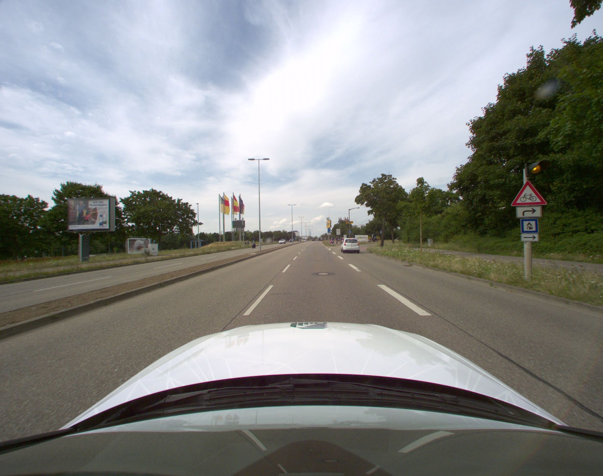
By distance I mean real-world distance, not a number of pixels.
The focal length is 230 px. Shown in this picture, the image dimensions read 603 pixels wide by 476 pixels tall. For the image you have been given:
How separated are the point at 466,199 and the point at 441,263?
28.9 ft

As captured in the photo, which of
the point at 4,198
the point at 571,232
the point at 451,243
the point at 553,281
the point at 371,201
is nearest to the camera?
the point at 553,281

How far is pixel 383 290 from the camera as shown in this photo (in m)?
6.41

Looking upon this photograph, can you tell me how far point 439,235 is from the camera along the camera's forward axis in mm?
29046

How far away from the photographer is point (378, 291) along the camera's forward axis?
20.7ft

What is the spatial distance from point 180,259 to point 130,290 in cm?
1827

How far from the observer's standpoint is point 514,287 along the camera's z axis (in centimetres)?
625

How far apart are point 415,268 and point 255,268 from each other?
8.12 meters

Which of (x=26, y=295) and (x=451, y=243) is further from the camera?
(x=451, y=243)

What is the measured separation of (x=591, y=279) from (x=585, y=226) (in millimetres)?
8922

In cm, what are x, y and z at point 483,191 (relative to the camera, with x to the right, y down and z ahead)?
(1169, -291, 1485)

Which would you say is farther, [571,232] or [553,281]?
[571,232]

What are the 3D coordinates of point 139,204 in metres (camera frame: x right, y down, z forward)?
(-31.63, -6.11, 43.06)

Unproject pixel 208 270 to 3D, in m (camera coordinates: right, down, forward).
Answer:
(-4.62, 1.58, 10.76)

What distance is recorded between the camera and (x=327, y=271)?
10424mm

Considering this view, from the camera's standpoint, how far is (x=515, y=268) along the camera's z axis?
25.9ft

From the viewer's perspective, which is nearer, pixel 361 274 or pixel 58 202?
pixel 361 274

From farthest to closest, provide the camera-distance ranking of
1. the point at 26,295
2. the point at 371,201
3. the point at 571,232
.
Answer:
the point at 371,201
the point at 571,232
the point at 26,295

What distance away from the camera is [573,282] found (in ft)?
18.5

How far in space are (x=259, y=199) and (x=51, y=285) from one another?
57.6 ft

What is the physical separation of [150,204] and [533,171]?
52.3 metres

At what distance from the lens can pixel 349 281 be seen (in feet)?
25.9

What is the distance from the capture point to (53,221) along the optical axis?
1426 inches
